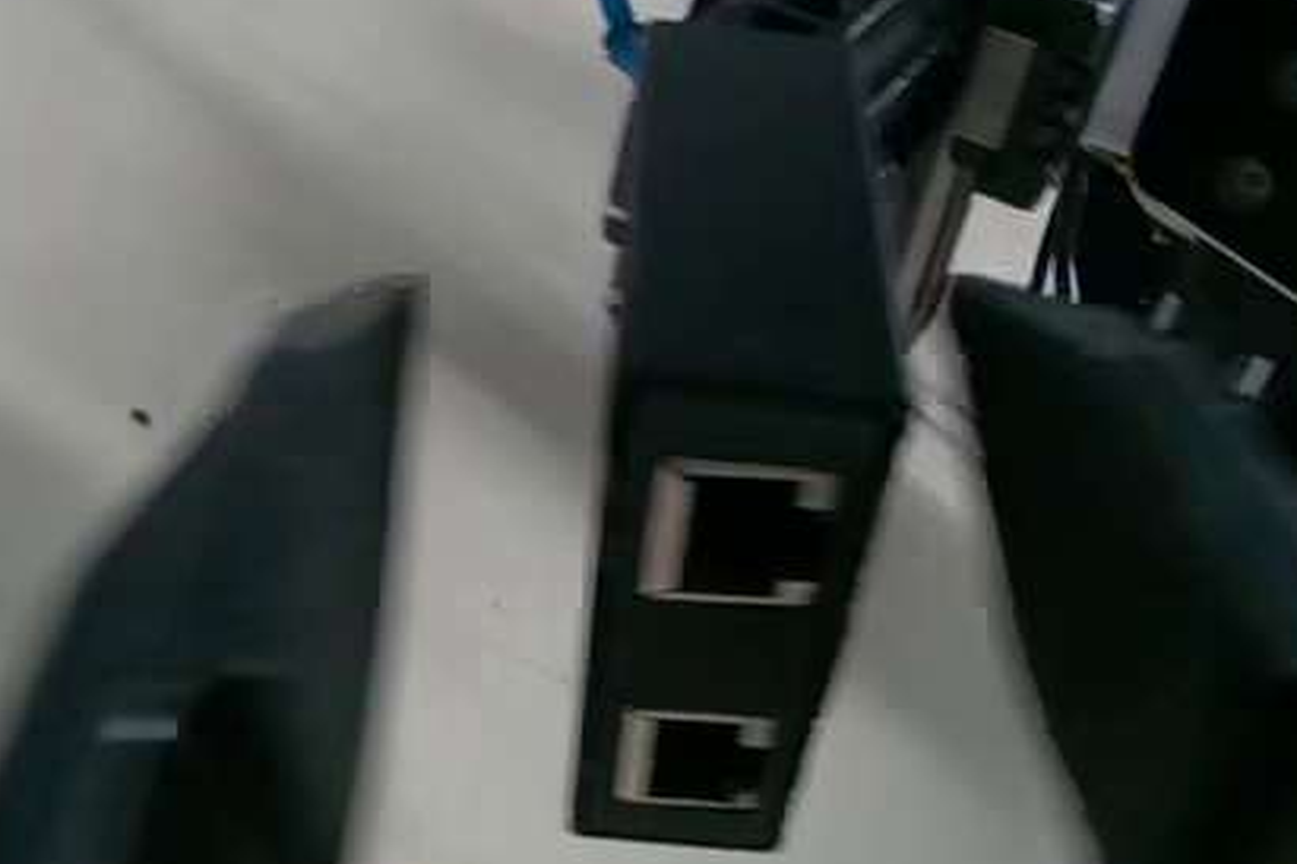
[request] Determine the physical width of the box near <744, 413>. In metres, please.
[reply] I'd say 0.018 m.
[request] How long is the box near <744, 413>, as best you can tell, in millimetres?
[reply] Estimated 69 mm.
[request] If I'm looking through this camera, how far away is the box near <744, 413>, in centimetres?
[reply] The camera is 7.9 cm from the box near <744, 413>.
